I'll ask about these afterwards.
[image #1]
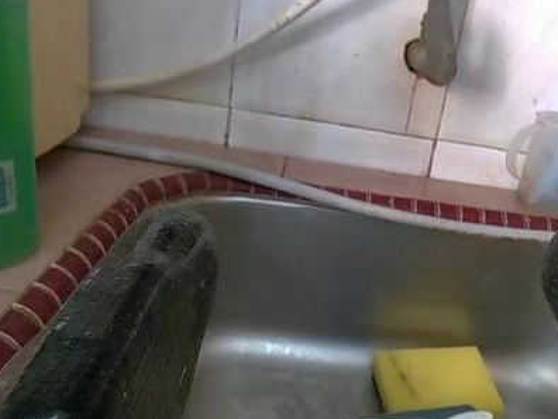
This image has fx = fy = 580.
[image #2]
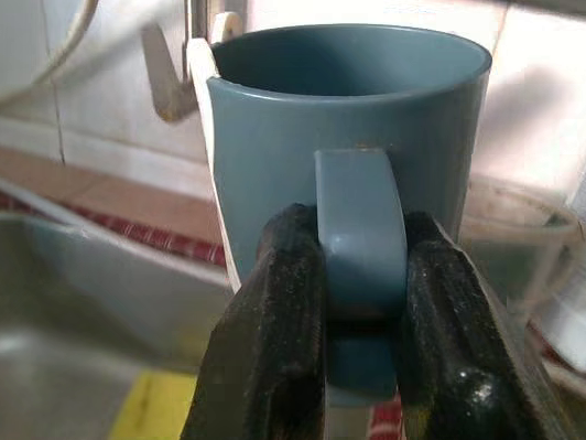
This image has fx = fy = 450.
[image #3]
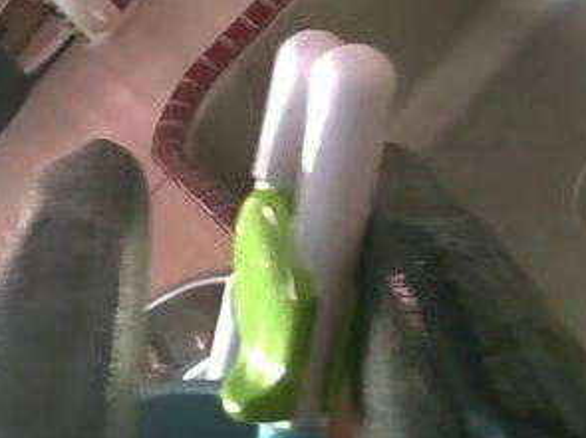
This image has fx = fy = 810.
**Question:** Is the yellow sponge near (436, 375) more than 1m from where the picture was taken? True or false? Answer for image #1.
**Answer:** False

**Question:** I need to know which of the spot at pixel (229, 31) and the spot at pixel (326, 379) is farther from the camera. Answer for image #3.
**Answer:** For the spot at pixel (229, 31) versus the spot at pixel (326, 379), the deeper object is the spot at pixel (229, 31).

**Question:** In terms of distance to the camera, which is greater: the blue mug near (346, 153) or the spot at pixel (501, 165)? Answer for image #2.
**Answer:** Looking at the blue mug near (346, 153) and the spot at pixel (501, 165), the one further back is the spot at pixel (501, 165).

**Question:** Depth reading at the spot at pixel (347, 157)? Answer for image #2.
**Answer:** Looking through the camera, the spot at pixel (347, 157) is about 0.092m away.

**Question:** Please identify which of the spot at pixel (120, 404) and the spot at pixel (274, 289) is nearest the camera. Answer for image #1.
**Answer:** In the depth comparison of the spot at pixel (120, 404) and the spot at pixel (274, 289), the closer one is the spot at pixel (120, 404).

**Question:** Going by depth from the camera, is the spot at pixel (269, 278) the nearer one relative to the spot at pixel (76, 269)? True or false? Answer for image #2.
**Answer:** True

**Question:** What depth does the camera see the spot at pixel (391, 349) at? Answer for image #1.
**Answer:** The distance from the camera to the spot at pixel (391, 349) comes out to 0.495m.

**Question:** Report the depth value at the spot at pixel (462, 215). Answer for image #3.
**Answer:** Seen from the camera, the spot at pixel (462, 215) lies at a depth of 0.080m.

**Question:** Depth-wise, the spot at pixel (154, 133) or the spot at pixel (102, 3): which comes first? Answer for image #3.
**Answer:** In the depth comparison of the spot at pixel (154, 133) and the spot at pixel (102, 3), the closer one is the spot at pixel (154, 133).

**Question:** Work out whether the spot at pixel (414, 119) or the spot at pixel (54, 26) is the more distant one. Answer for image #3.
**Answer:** Between the spot at pixel (414, 119) and the spot at pixel (54, 26), the object deeper in the scene is the spot at pixel (54, 26).

